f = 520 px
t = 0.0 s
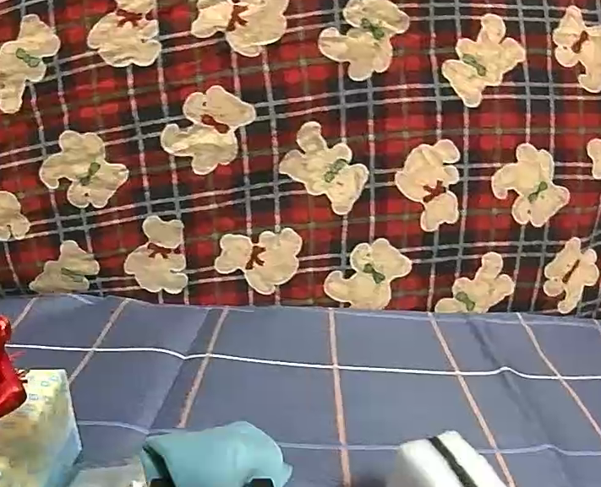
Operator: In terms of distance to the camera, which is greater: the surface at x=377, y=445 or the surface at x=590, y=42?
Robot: the surface at x=590, y=42
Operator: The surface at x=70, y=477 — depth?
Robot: around 21.8 centimetres
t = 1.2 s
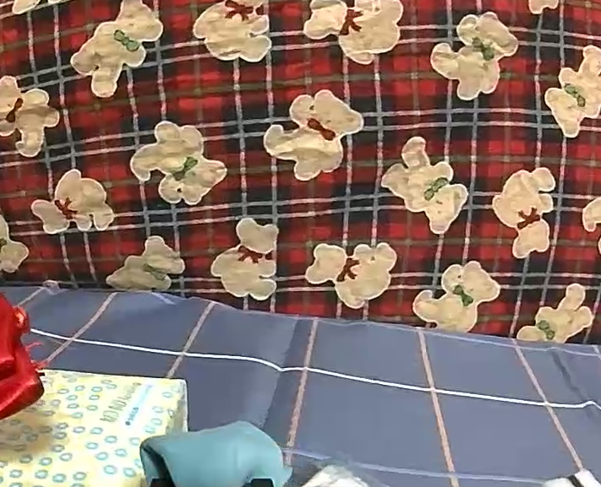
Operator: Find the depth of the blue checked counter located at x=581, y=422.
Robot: around 31.2 centimetres
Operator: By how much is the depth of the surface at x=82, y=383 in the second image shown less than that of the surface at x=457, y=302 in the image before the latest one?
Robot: 26.2 centimetres
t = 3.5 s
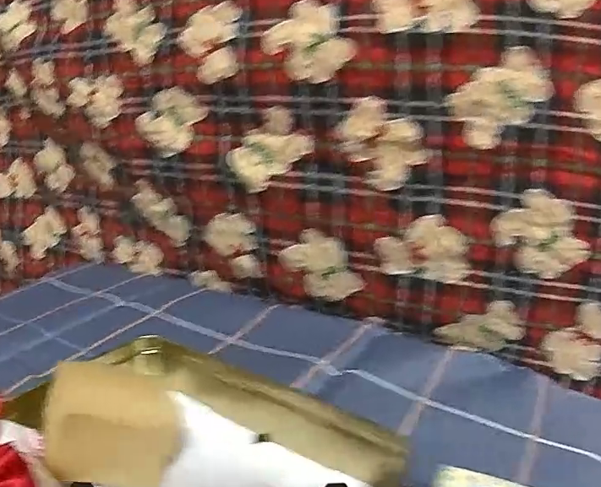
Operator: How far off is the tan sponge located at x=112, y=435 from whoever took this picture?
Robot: around 22.2 centimetres
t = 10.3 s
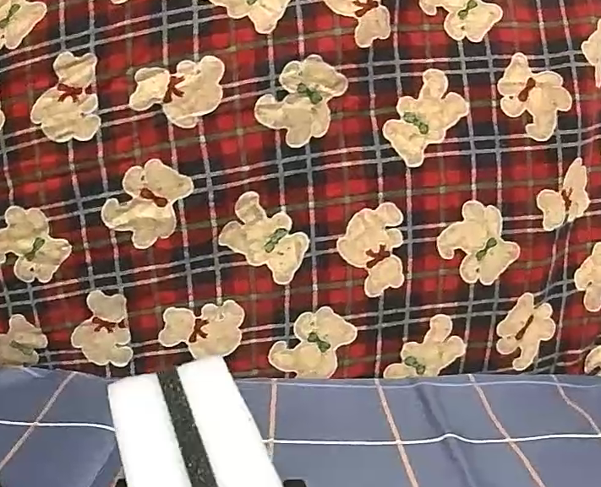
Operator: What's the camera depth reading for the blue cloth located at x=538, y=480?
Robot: around 28.7 centimetres
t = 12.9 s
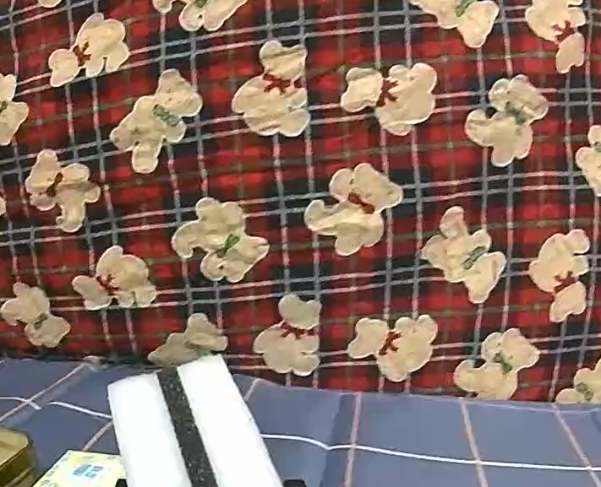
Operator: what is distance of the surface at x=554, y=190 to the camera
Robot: around 39.9 centimetres
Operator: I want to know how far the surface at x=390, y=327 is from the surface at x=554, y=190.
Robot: around 18.6 centimetres
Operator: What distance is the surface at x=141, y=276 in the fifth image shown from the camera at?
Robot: around 42.9 centimetres
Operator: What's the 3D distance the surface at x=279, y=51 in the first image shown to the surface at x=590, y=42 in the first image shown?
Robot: around 27.9 centimetres
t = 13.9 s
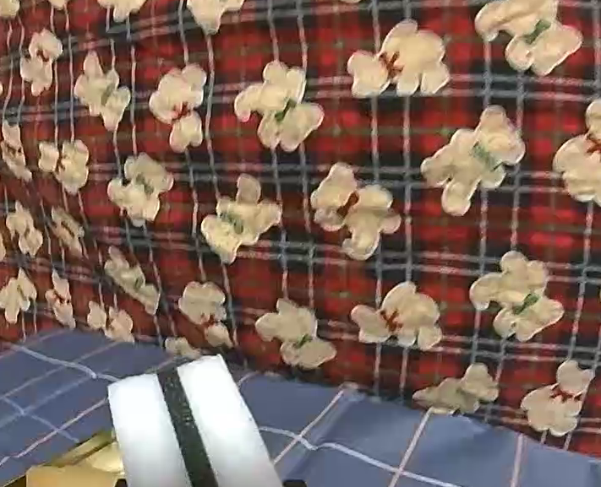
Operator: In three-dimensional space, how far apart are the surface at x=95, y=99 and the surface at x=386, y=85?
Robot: around 28.4 centimetres
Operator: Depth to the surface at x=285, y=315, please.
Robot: around 46.7 centimetres
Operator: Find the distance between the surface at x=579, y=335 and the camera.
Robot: around 37.4 centimetres
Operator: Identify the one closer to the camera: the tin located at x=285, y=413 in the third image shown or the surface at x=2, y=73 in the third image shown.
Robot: the tin located at x=285, y=413 in the third image shown
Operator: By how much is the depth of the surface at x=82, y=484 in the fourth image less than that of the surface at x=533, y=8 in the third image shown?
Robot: 6.7 centimetres
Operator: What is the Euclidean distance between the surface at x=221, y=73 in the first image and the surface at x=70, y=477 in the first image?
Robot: around 31.2 centimetres
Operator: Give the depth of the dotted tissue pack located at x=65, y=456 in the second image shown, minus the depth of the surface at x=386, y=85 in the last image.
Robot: -22.2 centimetres
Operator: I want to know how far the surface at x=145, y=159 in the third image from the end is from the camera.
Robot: around 39.9 centimetres
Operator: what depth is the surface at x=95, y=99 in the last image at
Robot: around 48.2 centimetres
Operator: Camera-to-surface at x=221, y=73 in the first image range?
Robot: around 39.5 centimetres
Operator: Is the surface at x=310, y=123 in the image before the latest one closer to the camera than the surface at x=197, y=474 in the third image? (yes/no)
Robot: no
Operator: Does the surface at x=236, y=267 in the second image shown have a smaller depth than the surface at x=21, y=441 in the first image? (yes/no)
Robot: no
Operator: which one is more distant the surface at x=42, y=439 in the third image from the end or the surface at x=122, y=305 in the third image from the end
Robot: the surface at x=122, y=305 in the third image from the end
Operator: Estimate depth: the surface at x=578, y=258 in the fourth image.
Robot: around 44.3 centimetres
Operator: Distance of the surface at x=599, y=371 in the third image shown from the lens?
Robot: around 39.9 centimetres
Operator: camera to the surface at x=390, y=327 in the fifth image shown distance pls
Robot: around 43.2 centimetres
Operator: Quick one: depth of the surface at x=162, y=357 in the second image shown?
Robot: around 34.9 centimetres
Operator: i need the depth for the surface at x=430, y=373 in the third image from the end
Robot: around 45.8 centimetres
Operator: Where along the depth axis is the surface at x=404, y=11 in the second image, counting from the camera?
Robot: around 37.2 centimetres
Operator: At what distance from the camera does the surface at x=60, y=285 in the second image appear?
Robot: around 45.8 centimetres
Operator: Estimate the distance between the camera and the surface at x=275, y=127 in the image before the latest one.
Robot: around 39.8 centimetres
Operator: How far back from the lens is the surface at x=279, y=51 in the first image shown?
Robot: around 39.4 centimetres
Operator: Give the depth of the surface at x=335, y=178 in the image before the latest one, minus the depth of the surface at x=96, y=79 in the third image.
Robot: -11.2 centimetres
